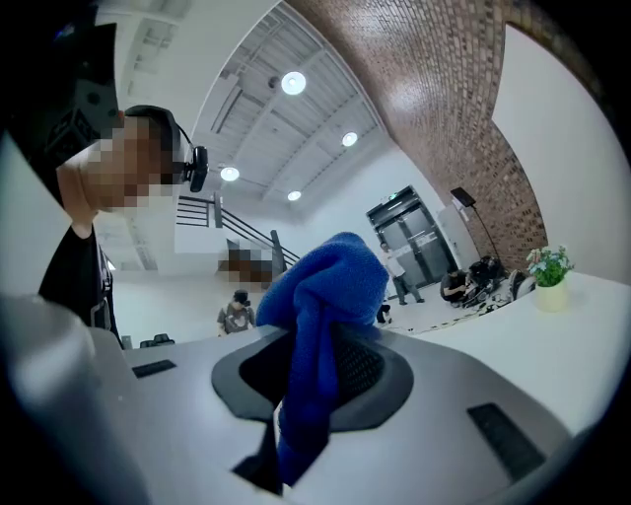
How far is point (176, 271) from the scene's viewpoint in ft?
9.572

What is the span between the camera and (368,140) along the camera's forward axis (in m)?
5.128

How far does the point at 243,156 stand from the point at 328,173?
3.706 metres

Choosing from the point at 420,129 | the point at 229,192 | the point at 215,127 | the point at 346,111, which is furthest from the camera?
the point at 229,192

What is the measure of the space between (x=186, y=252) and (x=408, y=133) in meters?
5.824

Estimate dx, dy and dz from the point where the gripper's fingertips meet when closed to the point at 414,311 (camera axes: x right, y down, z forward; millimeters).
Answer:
(2230, 1335, 2702)

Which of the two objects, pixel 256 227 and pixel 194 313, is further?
pixel 256 227

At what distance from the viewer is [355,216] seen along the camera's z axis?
578.3cm

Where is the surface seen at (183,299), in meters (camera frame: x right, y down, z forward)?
(-3.461, 1.338, 3.075)

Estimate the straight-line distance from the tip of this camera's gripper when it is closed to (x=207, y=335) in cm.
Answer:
468.1

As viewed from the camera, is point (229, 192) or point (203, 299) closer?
point (203, 299)

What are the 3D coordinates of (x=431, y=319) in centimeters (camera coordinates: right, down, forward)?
(203.9, 122.9, 206.6)

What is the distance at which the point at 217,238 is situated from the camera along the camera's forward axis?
10.039 feet

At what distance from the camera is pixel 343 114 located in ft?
13.437

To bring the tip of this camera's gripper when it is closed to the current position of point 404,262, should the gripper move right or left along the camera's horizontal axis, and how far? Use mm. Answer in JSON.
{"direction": "right", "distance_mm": 3165}

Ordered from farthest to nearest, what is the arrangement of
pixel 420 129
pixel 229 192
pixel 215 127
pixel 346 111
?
pixel 229 192, pixel 346 111, pixel 215 127, pixel 420 129

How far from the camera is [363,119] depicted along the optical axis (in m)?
4.421

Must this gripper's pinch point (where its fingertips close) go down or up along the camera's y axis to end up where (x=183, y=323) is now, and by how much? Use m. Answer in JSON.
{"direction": "down", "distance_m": 1.842}

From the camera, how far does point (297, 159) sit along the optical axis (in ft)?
17.133

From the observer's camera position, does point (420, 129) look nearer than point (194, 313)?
Yes

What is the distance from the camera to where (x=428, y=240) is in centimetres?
423.2

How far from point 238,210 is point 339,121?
5020 millimetres

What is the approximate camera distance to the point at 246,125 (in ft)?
11.587

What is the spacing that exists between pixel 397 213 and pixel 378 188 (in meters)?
1.211

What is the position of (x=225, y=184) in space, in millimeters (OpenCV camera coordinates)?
(-3475, -2489, 5025)

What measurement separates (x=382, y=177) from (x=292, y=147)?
3556 mm

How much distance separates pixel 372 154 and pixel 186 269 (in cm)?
736.5
